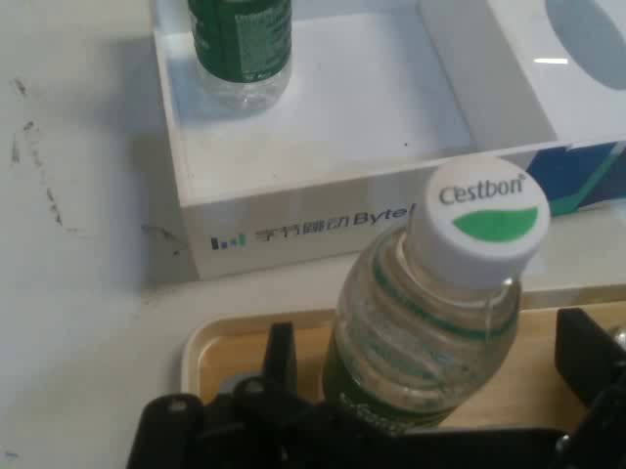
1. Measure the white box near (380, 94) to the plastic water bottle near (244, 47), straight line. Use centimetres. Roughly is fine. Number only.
11
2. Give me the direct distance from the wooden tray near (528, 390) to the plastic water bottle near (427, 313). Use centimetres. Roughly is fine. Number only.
19
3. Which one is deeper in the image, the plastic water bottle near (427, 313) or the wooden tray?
wooden tray
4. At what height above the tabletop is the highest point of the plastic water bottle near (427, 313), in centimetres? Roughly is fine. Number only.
19
